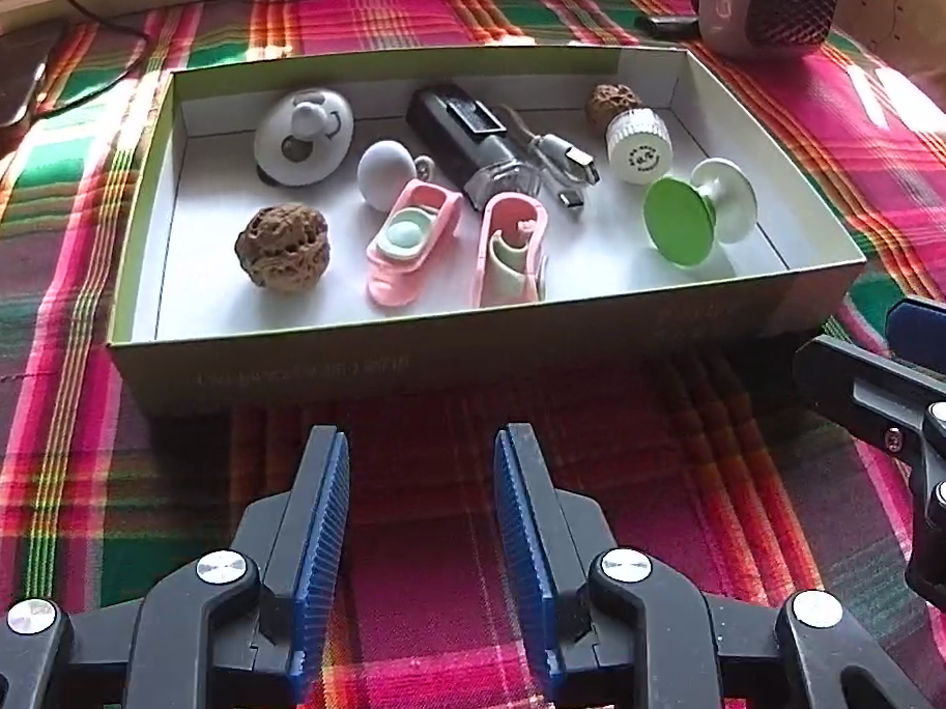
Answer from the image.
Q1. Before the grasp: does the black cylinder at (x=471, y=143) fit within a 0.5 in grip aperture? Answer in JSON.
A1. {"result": false}

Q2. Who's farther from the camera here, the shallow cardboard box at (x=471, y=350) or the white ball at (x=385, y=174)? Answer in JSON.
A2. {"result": "white ball"}

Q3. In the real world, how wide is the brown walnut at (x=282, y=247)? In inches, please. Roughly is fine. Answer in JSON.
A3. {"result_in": 1}

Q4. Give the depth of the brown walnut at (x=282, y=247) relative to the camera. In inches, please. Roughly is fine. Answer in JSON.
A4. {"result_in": 8}

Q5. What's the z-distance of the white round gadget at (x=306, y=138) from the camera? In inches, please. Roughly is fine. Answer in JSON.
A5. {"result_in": 9}

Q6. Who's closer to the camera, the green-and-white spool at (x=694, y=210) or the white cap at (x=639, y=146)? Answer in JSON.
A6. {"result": "green-and-white spool"}

